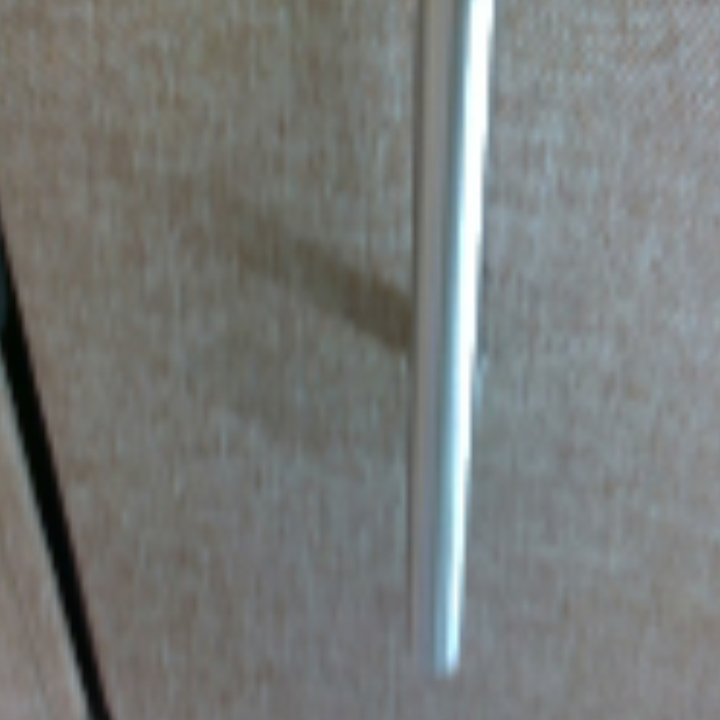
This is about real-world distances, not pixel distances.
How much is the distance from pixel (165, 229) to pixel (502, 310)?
7.1 cm
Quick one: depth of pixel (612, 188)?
13.3 cm
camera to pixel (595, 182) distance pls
13.3 cm
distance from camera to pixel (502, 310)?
14.6 cm
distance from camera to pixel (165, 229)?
15.1 cm
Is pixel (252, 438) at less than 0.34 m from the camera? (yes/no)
yes
